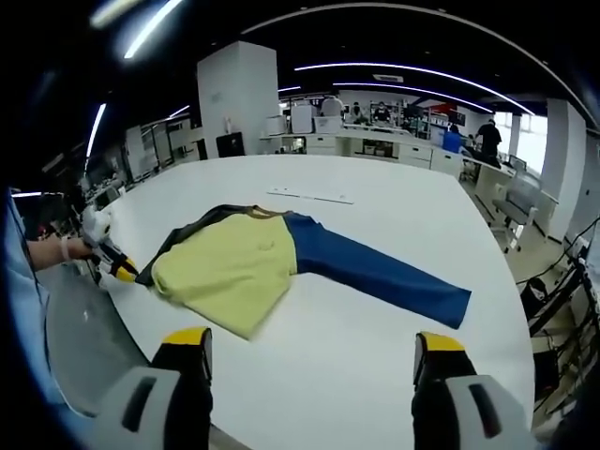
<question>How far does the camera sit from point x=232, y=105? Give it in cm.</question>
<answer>It's about 236.1cm away.</answer>
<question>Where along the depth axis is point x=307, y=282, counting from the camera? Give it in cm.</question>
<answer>I'd say 32.1cm.</answer>
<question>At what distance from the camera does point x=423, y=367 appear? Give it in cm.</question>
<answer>Approximately 6.7cm.</answer>
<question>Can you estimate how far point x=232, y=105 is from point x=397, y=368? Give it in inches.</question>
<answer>Close to 133.5in.</answer>
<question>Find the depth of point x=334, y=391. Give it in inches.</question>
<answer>The depth is 7.0in.</answer>
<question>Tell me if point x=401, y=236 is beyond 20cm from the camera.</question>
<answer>Yes.</answer>
